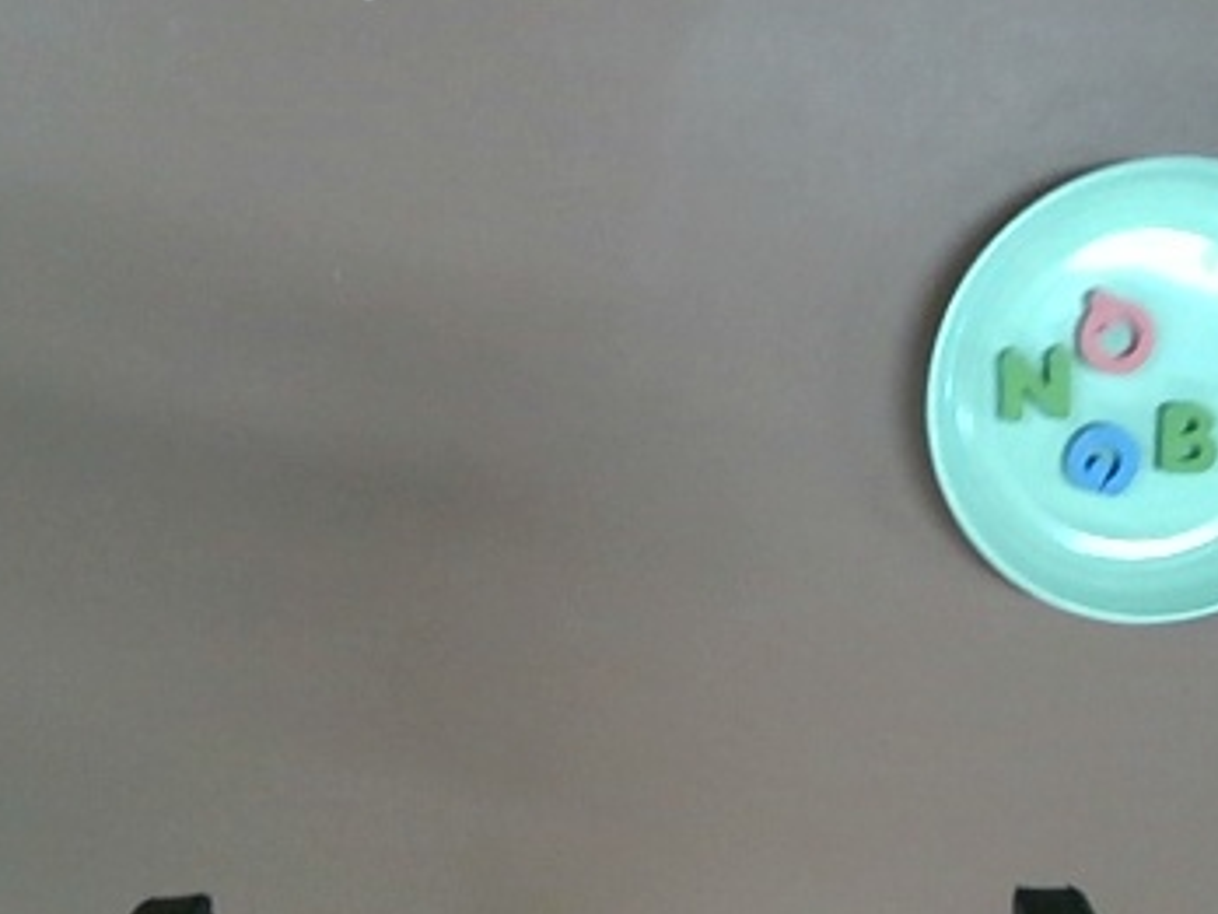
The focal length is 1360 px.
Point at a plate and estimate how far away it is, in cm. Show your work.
Pixel: (1167, 348)
Edges: (1162, 159), (1162, 621)
Apparent size = 621 - 159 = 462 px
Real size ≈ 19.9 cm
Distance = focal length × real size / apparent size = 1360 × 19.9 / 462 = 58.6 cm
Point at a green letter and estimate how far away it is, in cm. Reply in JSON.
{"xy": [1181, 425], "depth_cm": 58.7}
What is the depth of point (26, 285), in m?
0.57
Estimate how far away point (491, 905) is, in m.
0.63
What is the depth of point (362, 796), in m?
0.62
